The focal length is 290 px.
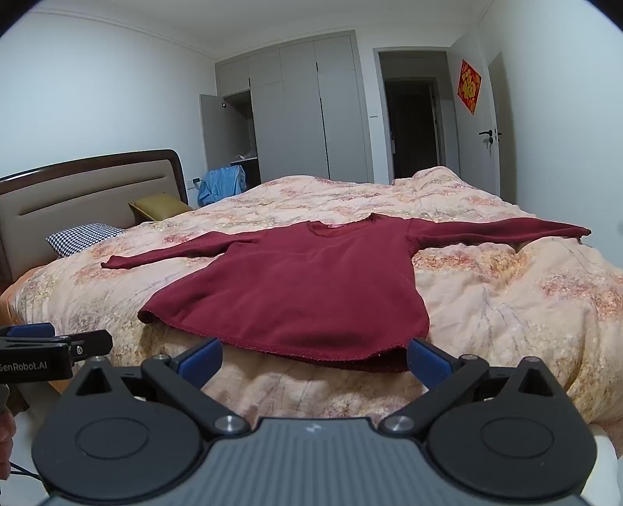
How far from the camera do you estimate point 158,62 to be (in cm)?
197.2

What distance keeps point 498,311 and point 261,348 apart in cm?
26.7

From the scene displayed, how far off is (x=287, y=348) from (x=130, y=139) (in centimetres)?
251.9

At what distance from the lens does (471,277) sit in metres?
0.367

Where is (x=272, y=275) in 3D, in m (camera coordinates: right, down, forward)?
(-0.065, 0.005, 0.441)

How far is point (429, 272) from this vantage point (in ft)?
1.331

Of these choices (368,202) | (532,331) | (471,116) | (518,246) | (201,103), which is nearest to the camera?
(532,331)

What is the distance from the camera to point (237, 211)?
50.73 inches

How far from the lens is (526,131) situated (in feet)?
5.726

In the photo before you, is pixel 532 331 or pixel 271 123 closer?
pixel 532 331

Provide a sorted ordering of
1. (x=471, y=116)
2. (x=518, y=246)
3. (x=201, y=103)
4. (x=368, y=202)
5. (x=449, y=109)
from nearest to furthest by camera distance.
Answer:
(x=518, y=246), (x=368, y=202), (x=471, y=116), (x=201, y=103), (x=449, y=109)

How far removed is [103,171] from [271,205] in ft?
4.257

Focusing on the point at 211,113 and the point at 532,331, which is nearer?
the point at 532,331

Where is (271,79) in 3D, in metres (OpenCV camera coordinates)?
(-0.493, -2.212, 2.760)

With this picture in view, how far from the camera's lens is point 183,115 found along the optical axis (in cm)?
248.0

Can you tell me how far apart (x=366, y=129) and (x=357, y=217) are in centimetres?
242.9

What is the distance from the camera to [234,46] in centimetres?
264.7

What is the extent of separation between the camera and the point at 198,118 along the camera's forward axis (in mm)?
2694

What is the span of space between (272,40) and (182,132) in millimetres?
1554

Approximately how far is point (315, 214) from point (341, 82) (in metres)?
2.513

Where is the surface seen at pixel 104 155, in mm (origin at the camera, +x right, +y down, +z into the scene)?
(-1617, -900, 1657)

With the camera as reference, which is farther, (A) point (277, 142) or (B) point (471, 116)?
(A) point (277, 142)

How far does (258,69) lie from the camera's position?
9.014 feet
